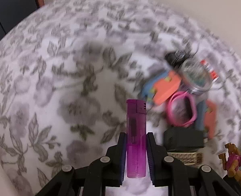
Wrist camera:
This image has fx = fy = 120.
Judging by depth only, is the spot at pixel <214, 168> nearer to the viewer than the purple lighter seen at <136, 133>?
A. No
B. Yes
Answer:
A
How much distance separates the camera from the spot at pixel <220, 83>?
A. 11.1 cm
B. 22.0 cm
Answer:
B
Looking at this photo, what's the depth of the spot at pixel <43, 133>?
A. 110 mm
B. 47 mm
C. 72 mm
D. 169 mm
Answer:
D
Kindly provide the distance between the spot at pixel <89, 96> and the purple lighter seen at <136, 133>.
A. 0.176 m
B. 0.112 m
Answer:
B
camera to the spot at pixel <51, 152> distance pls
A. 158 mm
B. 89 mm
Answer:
A
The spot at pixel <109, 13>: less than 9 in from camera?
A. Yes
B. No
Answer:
B
